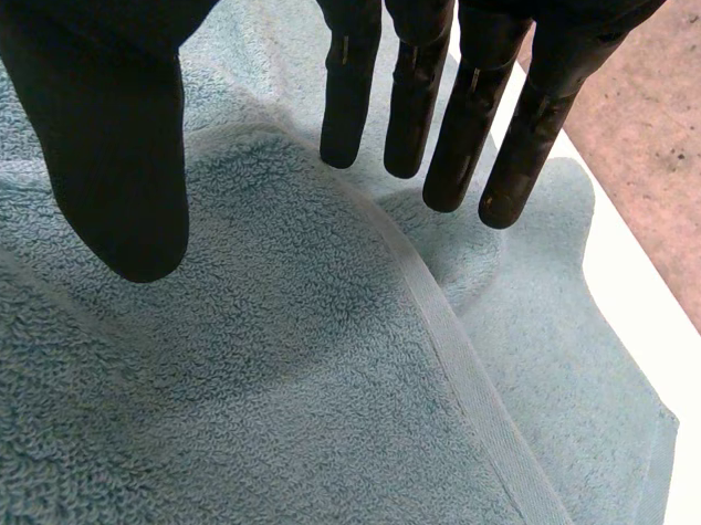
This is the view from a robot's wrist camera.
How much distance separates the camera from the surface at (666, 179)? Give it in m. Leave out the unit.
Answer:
0.465
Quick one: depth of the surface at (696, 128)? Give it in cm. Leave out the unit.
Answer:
44.3
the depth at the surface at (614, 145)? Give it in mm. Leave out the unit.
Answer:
495
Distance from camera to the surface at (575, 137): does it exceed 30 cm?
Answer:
Yes.
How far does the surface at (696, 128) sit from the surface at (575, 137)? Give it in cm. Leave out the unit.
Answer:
11.5
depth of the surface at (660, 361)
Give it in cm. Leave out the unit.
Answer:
38.9
